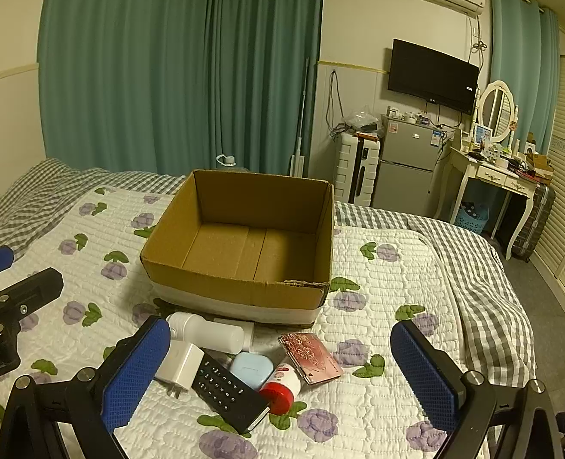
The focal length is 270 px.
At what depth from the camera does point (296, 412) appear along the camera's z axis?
0.733ft

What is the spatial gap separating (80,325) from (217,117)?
221.5cm

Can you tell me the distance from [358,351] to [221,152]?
2.31m

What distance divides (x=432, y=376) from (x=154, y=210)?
0.53m

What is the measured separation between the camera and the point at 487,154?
1.44 metres

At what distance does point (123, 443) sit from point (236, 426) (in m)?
0.11

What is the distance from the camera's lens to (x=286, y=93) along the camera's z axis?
2.01 metres

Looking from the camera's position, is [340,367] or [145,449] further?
[340,367]

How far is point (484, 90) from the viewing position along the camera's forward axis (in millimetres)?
1404

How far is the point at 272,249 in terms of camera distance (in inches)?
17.00

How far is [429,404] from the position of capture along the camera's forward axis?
6.3 centimetres

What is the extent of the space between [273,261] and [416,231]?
0.31 metres

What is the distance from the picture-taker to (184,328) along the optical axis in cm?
27.1

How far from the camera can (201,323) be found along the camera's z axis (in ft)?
0.91

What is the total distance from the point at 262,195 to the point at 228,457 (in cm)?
35.3

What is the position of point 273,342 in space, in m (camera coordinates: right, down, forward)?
(-0.012, 0.144, 0.317)

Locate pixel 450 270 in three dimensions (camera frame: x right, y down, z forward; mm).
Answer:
(307, 71, 410)

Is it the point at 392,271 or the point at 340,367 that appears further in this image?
the point at 392,271

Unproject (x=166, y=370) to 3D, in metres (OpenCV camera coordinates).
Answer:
(-0.125, 0.150, 0.237)

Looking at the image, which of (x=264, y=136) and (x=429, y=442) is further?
(x=264, y=136)

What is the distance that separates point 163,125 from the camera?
1.58 meters

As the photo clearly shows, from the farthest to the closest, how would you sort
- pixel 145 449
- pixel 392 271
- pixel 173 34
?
pixel 173 34, pixel 392 271, pixel 145 449

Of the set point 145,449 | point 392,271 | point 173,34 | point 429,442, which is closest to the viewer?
point 145,449
